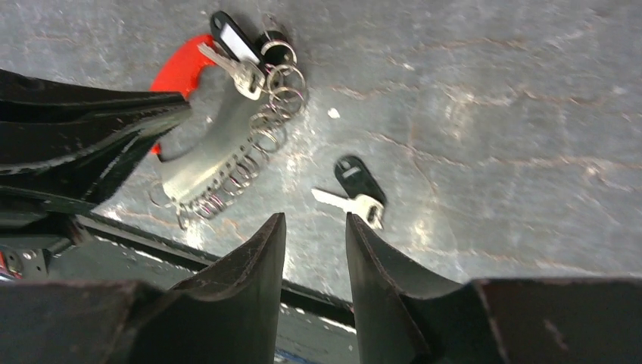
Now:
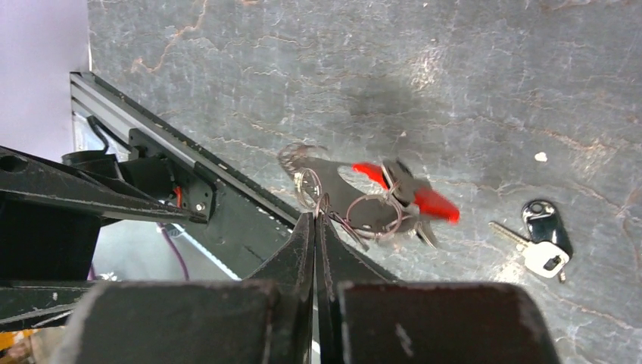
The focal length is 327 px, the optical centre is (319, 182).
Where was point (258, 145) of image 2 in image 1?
hidden
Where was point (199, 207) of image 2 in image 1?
[27, 255]
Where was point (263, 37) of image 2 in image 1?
[30, 40]
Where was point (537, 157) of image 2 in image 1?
[330, 114]
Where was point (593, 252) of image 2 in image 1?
[400, 193]
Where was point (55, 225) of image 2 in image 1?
out of view
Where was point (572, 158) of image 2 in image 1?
[358, 109]
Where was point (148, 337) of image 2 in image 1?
on the gripper
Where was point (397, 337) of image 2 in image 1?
on the gripper
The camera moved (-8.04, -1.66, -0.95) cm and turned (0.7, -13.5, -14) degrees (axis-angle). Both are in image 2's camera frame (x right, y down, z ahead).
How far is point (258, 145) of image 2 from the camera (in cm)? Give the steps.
Match in image 1: hidden, so can't triangulate
Estimated depth ≈ 36.6 cm
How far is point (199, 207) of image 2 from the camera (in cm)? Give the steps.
Match in image 1: (27, 255)
Lens distortion: small
With the camera's turn undone = (27, 255) rotated by (-0.7, 13.5, 14) degrees = (135, 194)
Disparity in x = 135 − 199 = -64 px
Pixels from centre = 135 − 319 = -184 px
Depth = (focal length × move right − pixels from centre × move ahead) / disparity = (327 × (-8.04) − (-184) × (-0.95)) / (-64) = (-2629.08 − 174.8) / (-64) = -2803.88 / (-64) = 43.8 cm
